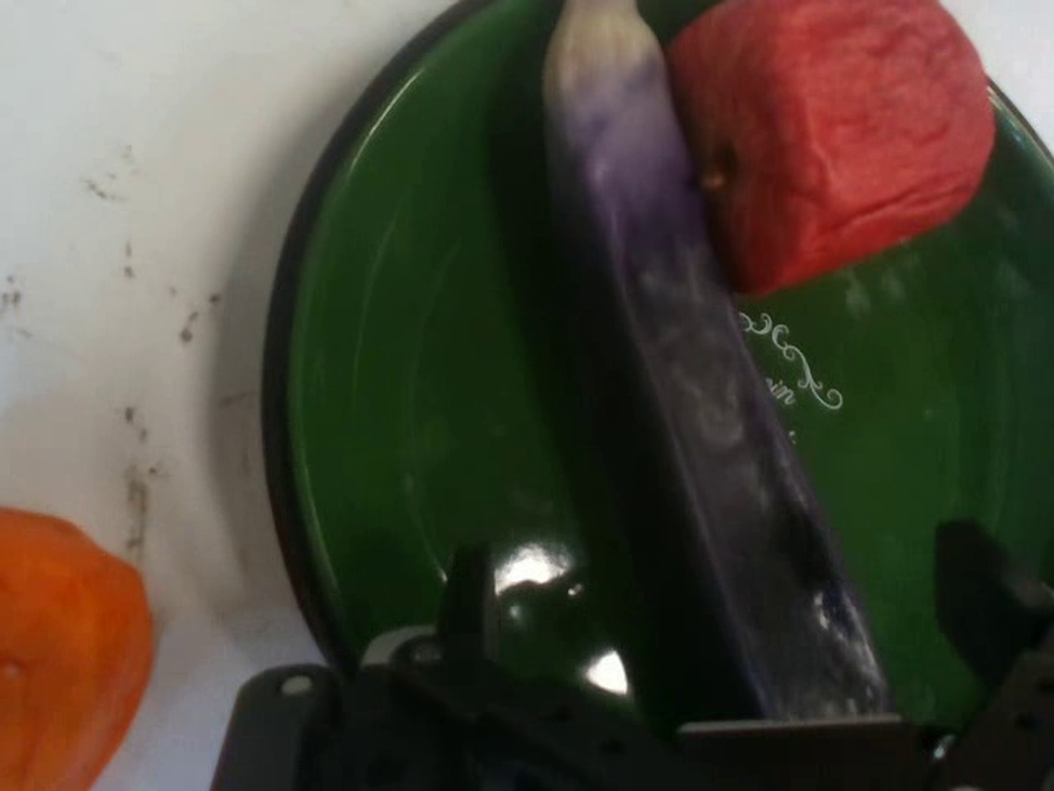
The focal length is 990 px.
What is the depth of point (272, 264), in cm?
22.6
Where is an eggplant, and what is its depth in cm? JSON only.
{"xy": [708, 414], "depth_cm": 21.7}
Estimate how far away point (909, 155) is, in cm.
21.5
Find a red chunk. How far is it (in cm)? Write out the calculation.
Pixel: (832, 134)
Endpoints: (702, 162), (984, 70)
Apparent size = √((984 - 702)² + (162 - 70)²) = 297 px
True size ≈ 6.6 cm
Distance from the camera = focal length × true size / apparent size = 990 × 6.6 / 297 = 22.0 cm
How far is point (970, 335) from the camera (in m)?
0.280
